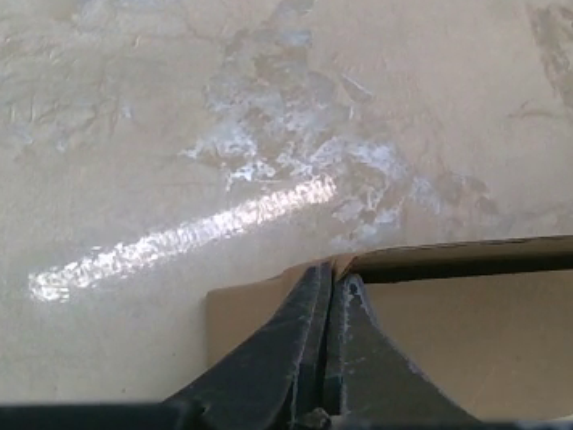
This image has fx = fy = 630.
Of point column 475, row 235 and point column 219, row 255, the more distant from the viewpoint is point column 475, row 235.
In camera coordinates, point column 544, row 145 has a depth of 35.2 cm.
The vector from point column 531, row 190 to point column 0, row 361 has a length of 26.8 cm.
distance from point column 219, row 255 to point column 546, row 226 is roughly 18.6 cm
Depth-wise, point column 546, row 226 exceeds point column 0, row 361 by 10.0 cm.
